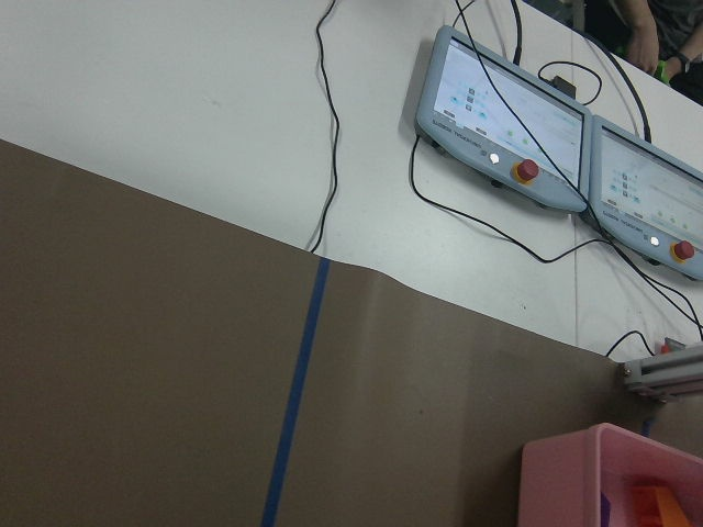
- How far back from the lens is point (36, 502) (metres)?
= 0.34
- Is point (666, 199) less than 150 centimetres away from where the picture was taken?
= yes
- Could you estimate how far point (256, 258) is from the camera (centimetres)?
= 46
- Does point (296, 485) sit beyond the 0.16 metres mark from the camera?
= yes
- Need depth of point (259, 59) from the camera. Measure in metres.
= 0.68
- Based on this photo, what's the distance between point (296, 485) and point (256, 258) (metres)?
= 0.19
